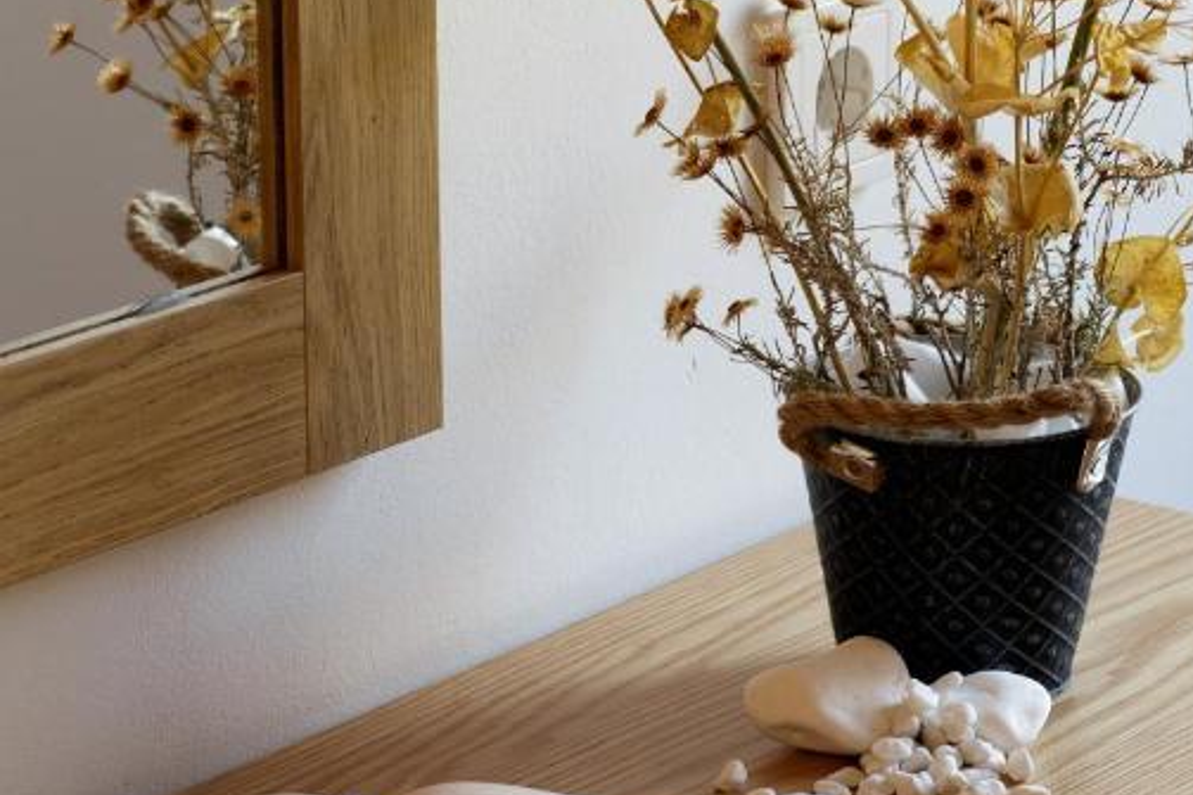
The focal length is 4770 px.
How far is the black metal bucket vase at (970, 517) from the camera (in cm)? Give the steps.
Opposite edges: (797, 454), (1124, 454)
True span ~ 13.4 cm
Span in pixels = 1124 - 797 = 327 px
Depth = focal length * true span / span in pixels = 4770 * 13.4 / 327 = 195.5 cm
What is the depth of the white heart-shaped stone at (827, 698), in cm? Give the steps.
Opposite edges: (743, 696), (910, 696)
True span ~ 6.8 cm
Span in pixels = 910 - 743 = 167 px
Depth = focal length * true span / span in pixels = 4770 * 6.8 / 167 = 194.2 cm
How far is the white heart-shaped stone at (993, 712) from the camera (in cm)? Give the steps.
Opposite edges: (938, 679), (1035, 745)
True span ~ 4.8 cm
Span in pixels = sqrt((1035 - 938)**2 + (745 - 679)**2) = 117 px
Depth = focal length * true span / span in pixels = 4770 * 4.8 / 117 = 195.7 cm
